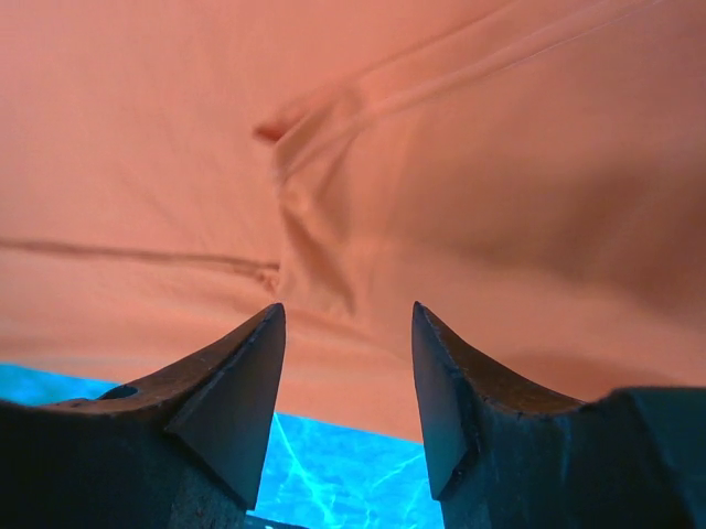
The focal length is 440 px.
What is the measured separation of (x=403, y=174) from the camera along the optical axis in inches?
6.73

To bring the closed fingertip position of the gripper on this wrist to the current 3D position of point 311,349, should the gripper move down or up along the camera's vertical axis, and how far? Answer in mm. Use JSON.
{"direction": "down", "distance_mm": 27}

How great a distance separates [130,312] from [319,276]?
0.127 m

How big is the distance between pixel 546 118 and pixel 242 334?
122 millimetres

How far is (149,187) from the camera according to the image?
0.208 meters

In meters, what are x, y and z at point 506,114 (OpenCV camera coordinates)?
(0.051, -0.052, 0.151)

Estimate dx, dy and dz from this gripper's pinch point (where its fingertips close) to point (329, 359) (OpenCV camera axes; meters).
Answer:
(-0.012, 0.032, 0.075)

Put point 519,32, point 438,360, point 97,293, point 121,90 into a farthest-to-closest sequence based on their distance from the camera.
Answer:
point 97,293
point 121,90
point 519,32
point 438,360

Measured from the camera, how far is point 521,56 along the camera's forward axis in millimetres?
142

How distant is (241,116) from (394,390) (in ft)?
0.488

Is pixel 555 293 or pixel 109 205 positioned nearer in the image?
pixel 555 293

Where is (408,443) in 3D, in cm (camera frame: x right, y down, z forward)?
(2.6, 9.9, 23.5)

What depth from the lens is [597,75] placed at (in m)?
0.139

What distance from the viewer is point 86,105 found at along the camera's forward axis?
198mm

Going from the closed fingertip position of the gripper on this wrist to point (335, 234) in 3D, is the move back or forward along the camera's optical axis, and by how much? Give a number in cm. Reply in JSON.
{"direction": "forward", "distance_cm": 4.2}

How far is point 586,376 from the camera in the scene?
0.187 m

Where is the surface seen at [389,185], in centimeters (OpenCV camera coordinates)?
(1.1, -3.1, 17.4)

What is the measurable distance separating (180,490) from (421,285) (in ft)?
0.448

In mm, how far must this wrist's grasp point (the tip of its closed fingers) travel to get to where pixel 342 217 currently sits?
53

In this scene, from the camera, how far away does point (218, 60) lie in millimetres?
171

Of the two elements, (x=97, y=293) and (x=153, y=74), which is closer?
(x=153, y=74)

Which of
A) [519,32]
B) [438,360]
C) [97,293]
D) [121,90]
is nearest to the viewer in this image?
[438,360]

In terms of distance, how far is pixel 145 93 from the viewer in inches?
7.37

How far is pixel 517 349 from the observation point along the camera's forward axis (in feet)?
0.625

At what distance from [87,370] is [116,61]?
20.8 centimetres

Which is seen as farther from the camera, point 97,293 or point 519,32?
point 97,293

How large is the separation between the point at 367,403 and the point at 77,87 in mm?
207
